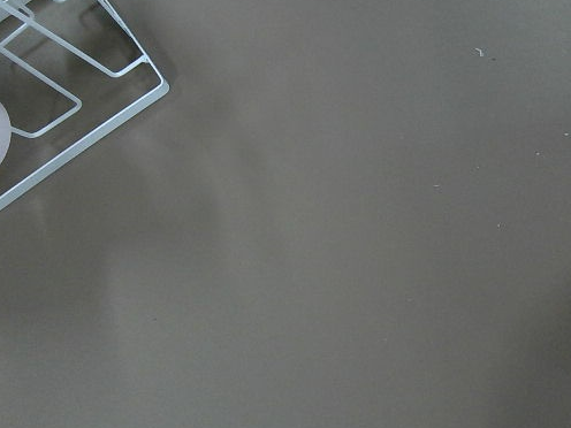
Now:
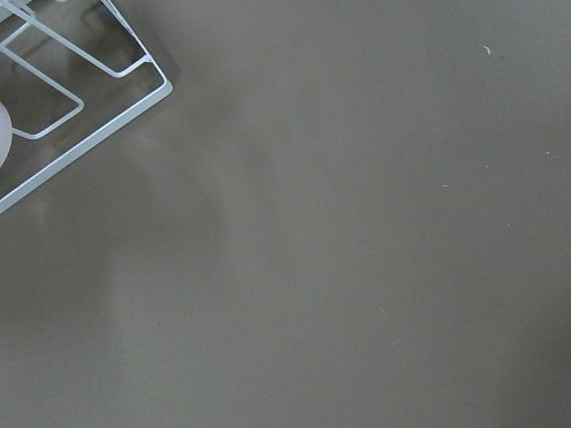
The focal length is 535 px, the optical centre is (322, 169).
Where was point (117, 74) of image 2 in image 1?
[115, 74]
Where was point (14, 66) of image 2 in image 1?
[12, 66]
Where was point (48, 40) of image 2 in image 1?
[47, 41]
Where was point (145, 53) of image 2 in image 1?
[142, 53]
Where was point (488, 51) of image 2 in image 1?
[481, 53]
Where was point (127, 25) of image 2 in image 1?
[124, 26]
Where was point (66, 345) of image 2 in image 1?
[63, 341]
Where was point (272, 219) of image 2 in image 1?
[266, 217]
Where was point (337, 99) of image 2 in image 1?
[332, 100]
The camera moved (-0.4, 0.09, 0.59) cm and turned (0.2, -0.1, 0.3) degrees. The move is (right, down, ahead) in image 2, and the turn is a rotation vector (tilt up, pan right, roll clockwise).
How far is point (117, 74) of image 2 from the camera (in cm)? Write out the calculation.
Same point in image 1: (115, 74)
Lens distortion: small
Corrected for the turn = (115, 74) rotated by (-0.2, 0.1, -0.3) degrees = (116, 77)
Parallax in y = 77 - 74 = 3 px, too small to triangulate
Depth ≈ 37.8 cm
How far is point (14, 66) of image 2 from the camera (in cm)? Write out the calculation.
Same point in image 1: (12, 66)
Lens distortion: small
Corrected for the turn = (12, 66) rotated by (-0.2, 0.1, -0.3) degrees = (13, 70)
Parallax in y = 70 - 66 = 4 px, too small to triangulate
Depth ≈ 39.7 cm
